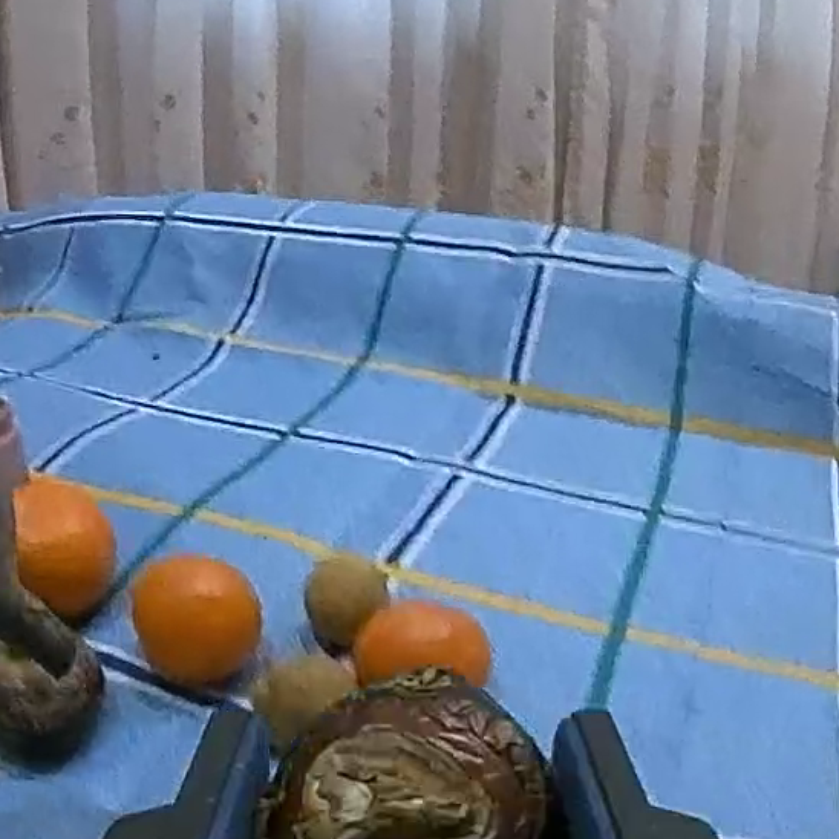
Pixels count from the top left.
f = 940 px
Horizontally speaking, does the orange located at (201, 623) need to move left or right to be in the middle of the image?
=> Right.
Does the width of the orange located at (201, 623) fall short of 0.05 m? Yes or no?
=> Yes.
